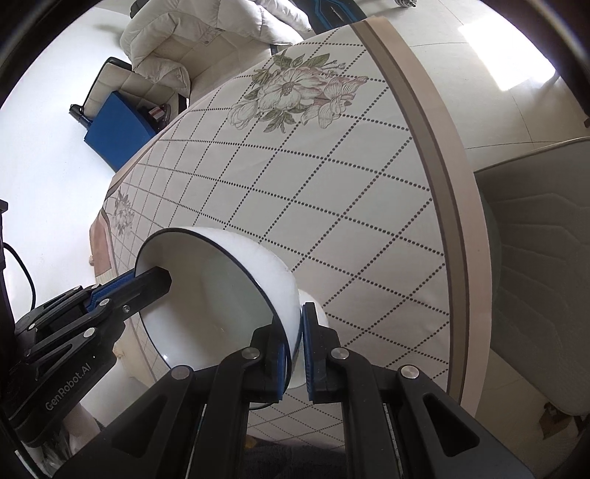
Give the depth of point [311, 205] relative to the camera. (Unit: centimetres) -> 25.5
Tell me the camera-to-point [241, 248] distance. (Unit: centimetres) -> 10.3
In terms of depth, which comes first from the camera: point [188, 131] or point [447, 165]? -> point [447, 165]
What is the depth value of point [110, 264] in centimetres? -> 58.7
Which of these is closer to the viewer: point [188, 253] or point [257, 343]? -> point [257, 343]
